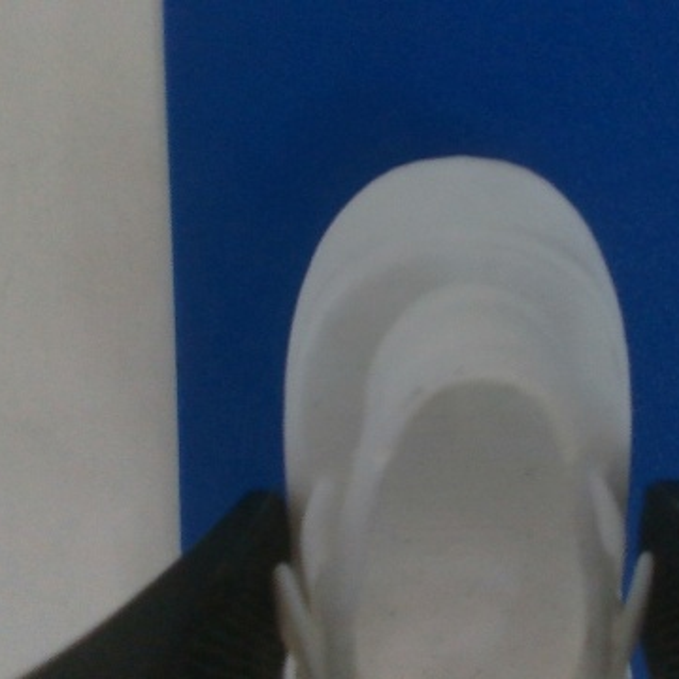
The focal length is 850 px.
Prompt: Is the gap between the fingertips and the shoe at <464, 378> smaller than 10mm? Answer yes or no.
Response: No

